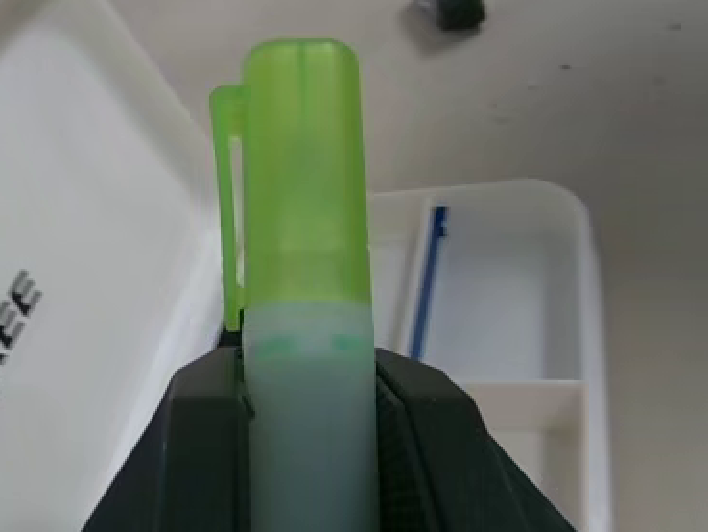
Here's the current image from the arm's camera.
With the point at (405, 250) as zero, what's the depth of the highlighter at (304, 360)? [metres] -0.118
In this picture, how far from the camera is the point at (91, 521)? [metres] 0.063
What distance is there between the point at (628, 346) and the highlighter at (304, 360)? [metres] 0.103
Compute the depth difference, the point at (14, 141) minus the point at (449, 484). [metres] 0.091
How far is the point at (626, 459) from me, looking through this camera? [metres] 0.147
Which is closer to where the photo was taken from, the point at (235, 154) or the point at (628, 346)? point at (235, 154)
